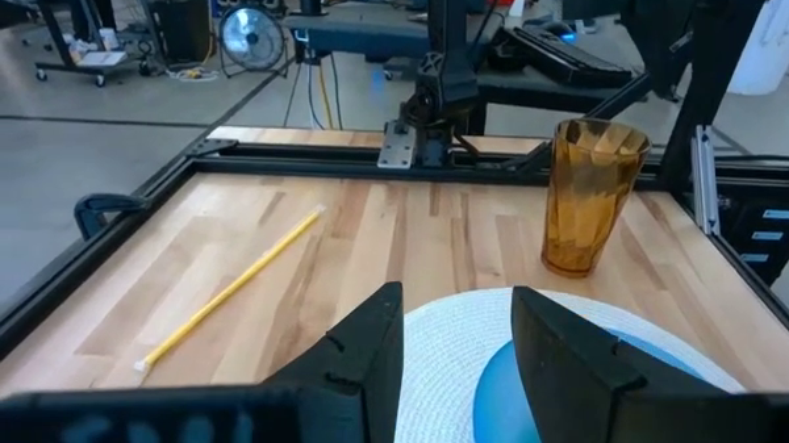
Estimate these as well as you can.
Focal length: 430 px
The side offset from the fingertips to the stick seen at (230, 291) works out to 210mm left.
The separation between the fingertips and the cup seen at (592, 199) measures 348mm.
